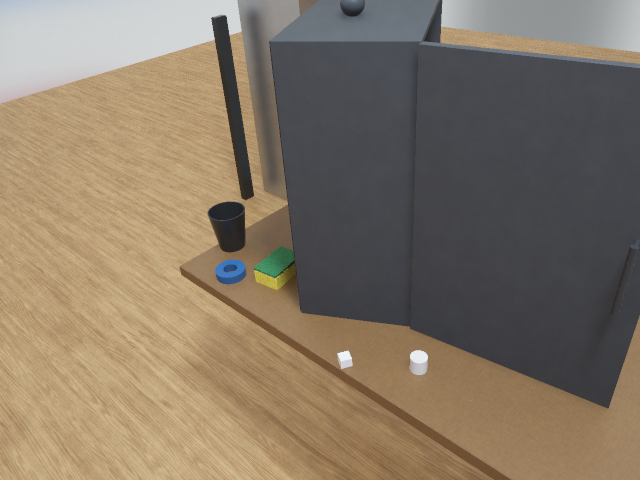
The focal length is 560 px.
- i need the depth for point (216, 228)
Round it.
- Approximately 133 cm
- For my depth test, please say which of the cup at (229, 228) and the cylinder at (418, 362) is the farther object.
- The cup
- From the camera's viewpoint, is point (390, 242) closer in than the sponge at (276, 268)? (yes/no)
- Yes
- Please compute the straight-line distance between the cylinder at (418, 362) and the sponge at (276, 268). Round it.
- Approximately 40 cm
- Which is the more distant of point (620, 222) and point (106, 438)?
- Point (106, 438)
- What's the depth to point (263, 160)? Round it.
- Approximately 296 cm
